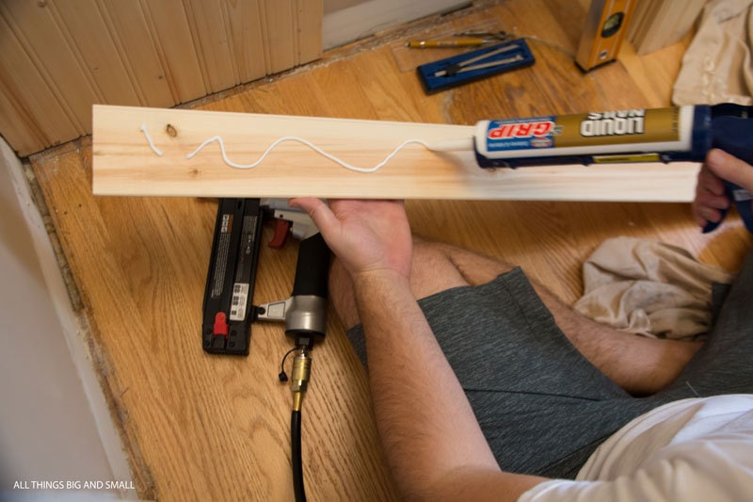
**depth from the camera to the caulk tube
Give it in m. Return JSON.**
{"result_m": 0.798}

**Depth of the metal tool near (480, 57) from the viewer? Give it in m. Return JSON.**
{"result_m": 1.166}

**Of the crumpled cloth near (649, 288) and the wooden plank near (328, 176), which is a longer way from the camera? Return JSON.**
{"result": "crumpled cloth"}

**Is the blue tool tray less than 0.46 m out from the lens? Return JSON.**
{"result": false}

